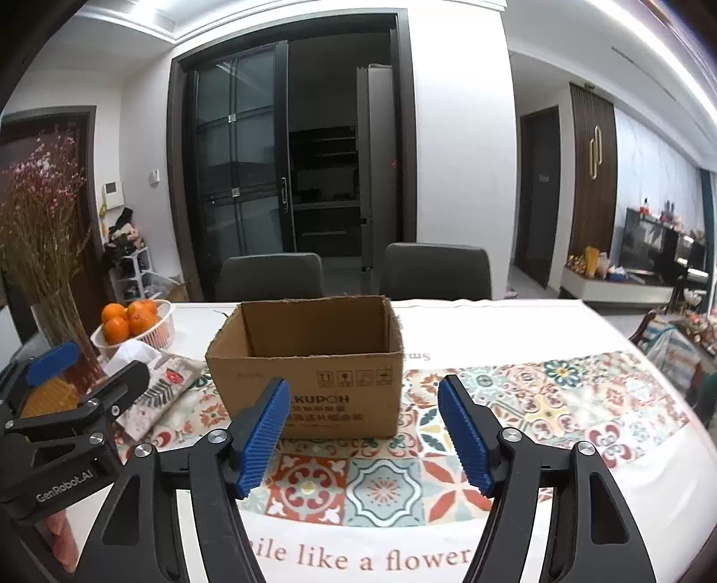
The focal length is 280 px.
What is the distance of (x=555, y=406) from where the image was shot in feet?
1.19

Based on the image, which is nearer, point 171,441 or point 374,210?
point 171,441

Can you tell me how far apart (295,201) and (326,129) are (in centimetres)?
102.4

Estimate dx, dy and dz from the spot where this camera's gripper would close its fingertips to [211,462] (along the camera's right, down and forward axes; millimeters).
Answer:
(-47, 10, -64)

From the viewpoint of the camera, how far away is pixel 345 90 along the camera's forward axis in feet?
8.50

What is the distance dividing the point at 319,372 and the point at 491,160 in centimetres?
151.1

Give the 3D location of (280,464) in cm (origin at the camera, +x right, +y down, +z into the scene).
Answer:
(-10.8, 20.5, 31.2)

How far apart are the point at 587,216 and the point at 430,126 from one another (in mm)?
2023

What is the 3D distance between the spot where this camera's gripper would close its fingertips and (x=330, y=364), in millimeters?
166

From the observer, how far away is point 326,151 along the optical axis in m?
3.07

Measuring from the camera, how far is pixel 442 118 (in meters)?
1.17

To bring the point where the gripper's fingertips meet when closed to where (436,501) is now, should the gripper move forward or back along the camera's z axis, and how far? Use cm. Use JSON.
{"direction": "forward", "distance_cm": 12.9}

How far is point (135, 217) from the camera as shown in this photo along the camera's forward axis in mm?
1442

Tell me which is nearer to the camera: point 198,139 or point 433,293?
point 433,293

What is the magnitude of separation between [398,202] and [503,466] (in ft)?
5.40

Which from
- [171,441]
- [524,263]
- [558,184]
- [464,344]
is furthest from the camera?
[524,263]

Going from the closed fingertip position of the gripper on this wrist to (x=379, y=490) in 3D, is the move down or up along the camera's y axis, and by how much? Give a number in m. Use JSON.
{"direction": "down", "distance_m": 0.180}

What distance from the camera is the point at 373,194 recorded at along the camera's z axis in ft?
5.26

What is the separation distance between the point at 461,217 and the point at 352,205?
208.7cm

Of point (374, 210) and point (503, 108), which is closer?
point (503, 108)

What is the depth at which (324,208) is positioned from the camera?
10.695 ft

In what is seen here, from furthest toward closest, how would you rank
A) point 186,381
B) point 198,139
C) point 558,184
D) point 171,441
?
point 558,184, point 198,139, point 186,381, point 171,441

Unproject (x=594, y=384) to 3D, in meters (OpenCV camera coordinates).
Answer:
(0.456, 0.147, 0.384)

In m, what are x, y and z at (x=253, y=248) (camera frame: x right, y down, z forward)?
(-0.705, -0.391, 1.668)

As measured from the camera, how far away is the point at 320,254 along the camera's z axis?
3.46m

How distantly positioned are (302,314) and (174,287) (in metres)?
1.66

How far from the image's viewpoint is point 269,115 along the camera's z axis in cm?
128.1
